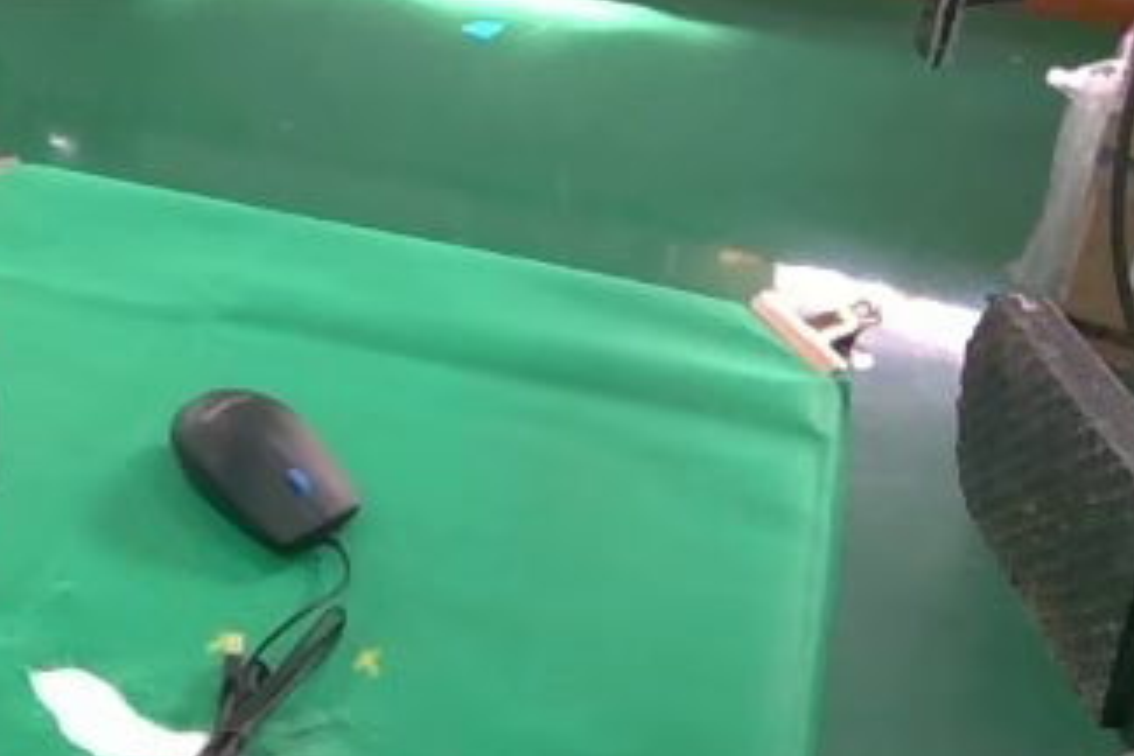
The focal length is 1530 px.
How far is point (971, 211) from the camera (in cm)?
215.0
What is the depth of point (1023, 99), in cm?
243.2
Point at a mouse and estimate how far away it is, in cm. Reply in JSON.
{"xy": [264, 467], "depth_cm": 70.1}
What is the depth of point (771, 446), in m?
0.761
